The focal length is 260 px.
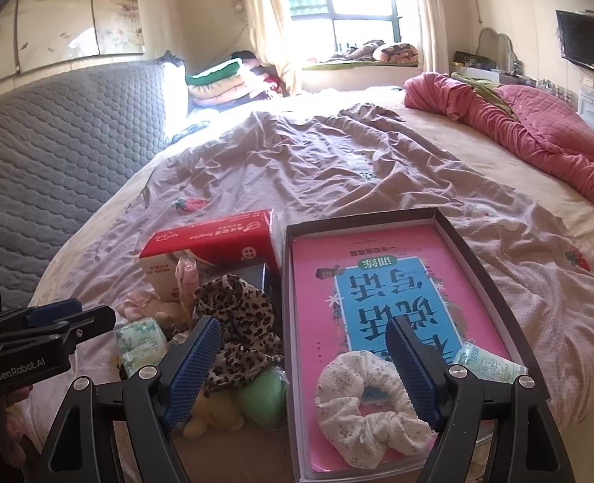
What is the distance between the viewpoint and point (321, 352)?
23.2cm

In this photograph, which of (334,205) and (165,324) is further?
(334,205)

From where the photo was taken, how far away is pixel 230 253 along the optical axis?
27.6 cm

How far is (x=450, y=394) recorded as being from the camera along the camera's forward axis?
60 millimetres

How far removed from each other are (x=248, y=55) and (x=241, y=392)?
2843 mm

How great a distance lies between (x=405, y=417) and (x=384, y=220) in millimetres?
261

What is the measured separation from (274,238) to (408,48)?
3.176 meters

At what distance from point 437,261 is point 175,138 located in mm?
1370

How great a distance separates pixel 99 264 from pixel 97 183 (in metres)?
0.491

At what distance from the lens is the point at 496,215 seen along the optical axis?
1.107 ft

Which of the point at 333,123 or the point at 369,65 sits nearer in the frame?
the point at 333,123

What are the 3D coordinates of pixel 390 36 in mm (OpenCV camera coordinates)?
(1251, -2841, 2546)

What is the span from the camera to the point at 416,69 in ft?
7.523

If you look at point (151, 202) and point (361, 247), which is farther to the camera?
point (151, 202)

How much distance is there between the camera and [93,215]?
0.621 m

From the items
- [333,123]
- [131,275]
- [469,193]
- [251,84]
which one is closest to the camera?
[131,275]

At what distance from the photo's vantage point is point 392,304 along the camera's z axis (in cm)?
25.8

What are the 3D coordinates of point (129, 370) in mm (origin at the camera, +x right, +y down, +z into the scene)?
(-166, 124, 193)

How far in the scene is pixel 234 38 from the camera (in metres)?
2.002

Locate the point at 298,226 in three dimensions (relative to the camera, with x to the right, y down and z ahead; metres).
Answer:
(0.002, -0.020, 0.349)

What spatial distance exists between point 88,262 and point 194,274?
38.2 centimetres

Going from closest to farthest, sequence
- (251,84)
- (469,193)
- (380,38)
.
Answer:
(469,193)
(251,84)
(380,38)

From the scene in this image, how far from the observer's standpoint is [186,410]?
69 millimetres
